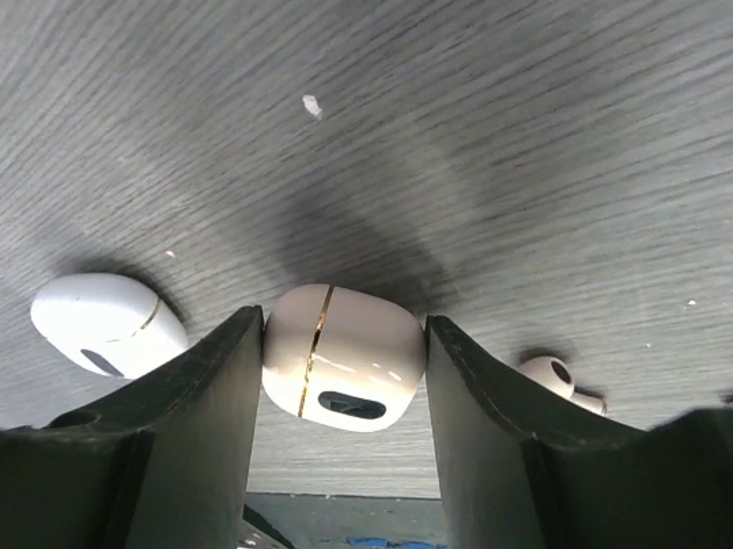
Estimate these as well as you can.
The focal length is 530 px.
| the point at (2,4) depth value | 11 centimeters |
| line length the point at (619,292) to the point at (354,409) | 7 centimeters |
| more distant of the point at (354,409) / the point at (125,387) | The point at (354,409) |
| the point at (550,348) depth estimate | 15 centimeters |
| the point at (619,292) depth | 13 centimeters |
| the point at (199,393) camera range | 9 centimeters |
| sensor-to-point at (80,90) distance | 13 centimeters |
